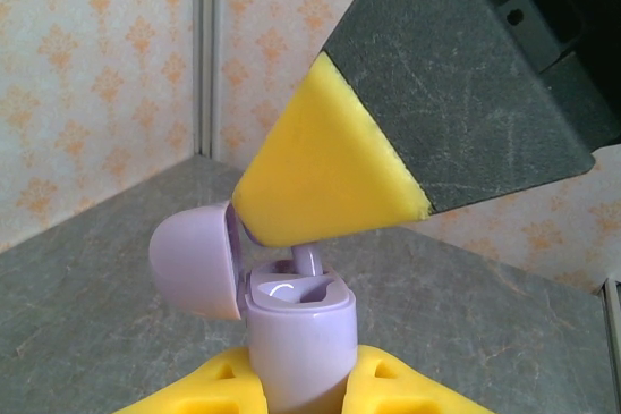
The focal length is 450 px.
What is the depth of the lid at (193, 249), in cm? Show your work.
True size ≈ 1.9 cm
Edge pixels: (191, 210), (199, 315)
Size in pixels = √((199 − 191)² + (315 − 210)²) = 105 px
Depth = focal length × true size ÷ size in pixels = 450 × 1.9 ÷ 105 = 8.1 cm
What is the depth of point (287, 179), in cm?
8.8
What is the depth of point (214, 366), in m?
0.077
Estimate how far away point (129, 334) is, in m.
0.469
